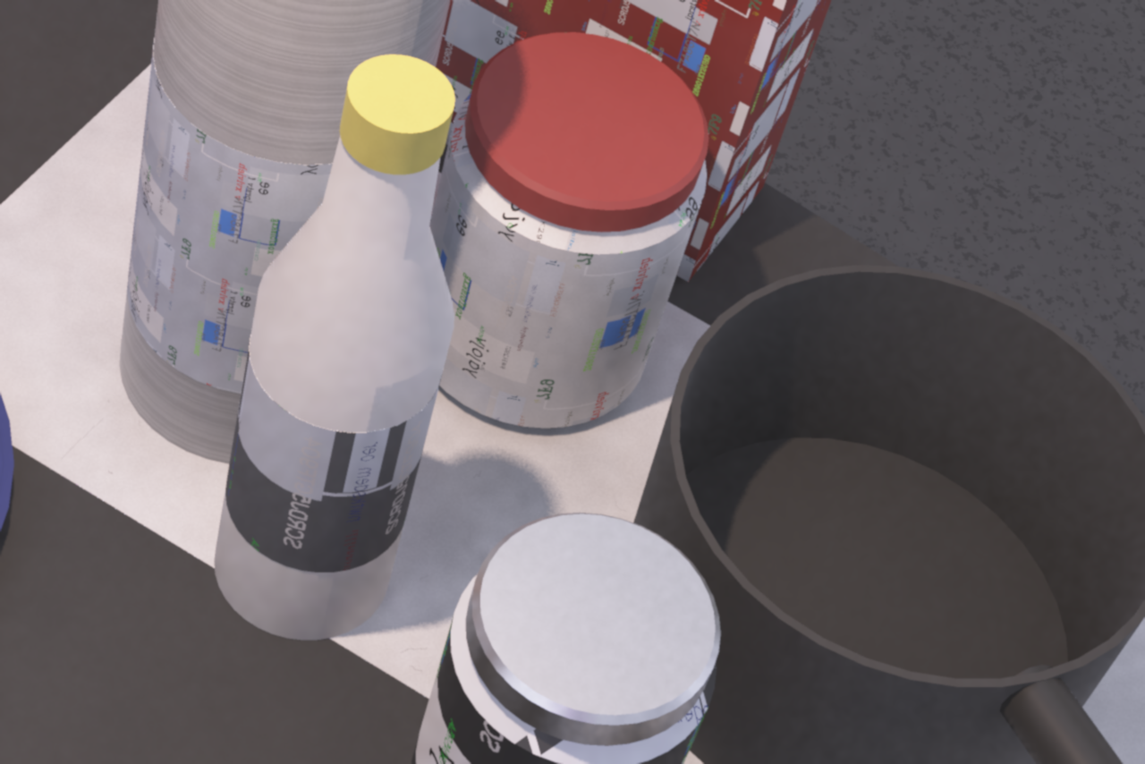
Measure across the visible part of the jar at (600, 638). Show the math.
Real size: about 7.7 cm
Edge pixels: (446, 638), (719, 638)
Apparent size = 719 - 446 = 273 px
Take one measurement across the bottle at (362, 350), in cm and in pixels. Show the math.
Real size: about 5.9 cm
Edge pixels: (252, 323), (442, 370)
Apparent size = sqrt((442 - 252)^2 + (370 - 323)^2) = 196 px
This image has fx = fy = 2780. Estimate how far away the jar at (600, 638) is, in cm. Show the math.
Depth = focal length * real size / apparent size = 2780 * 7.7 / 273 = 78.4 cm
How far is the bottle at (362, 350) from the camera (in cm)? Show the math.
Depth = focal length * real size / apparent size = 2780 * 5.9 / 196 = 83.7 cm
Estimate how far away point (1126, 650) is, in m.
0.992
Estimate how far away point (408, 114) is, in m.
0.766
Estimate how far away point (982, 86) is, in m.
2.220
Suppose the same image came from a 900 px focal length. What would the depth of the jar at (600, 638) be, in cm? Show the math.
Depth = focal length * real size / apparent size = 900 * 7.7 / 273 = 25.4 cm
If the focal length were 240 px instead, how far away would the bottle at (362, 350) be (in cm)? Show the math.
Depth = focal length * real size / apparent size = 240 * 5.9 / 196 = 7.2 cm
